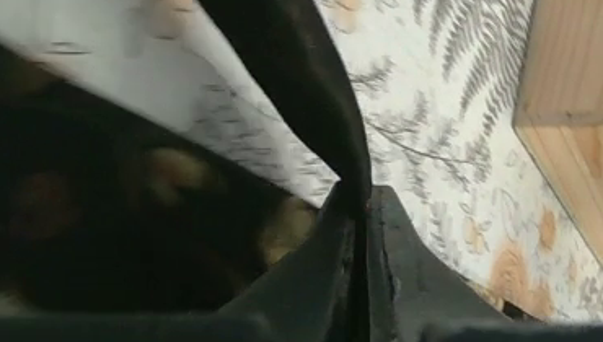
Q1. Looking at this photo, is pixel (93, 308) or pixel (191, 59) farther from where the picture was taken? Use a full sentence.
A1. Comparing how far pixel (93, 308) and pixel (191, 59) are from the camera, the farther is pixel (191, 59).

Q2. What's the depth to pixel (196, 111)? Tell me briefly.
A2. Judging by eye, pixel (196, 111) is 14.7 centimeters from the camera.

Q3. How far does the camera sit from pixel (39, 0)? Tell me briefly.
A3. The camera sees pixel (39, 0) at a depth of 11.9 centimeters.

